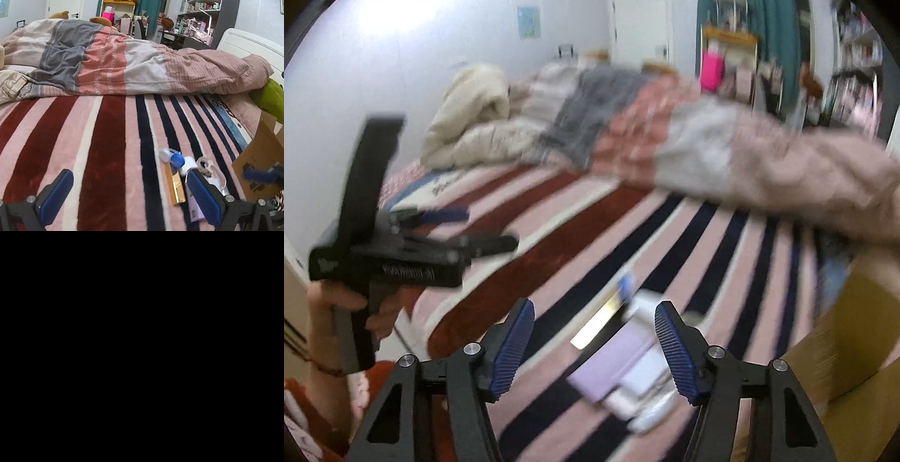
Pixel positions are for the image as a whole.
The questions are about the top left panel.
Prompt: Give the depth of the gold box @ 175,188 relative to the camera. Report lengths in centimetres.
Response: Close to 20.8 cm.

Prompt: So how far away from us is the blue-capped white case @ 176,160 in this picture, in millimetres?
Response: 239 mm, roughly.

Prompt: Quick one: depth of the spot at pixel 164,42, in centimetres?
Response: 200.7 cm or so.

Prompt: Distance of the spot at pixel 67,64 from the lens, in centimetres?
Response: Roughly 38.1 cm.

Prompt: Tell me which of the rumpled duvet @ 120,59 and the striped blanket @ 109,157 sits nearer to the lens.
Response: The striped blanket sits closer.

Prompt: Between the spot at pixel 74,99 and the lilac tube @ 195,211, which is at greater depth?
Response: Looks like the spot at pixel 74,99.

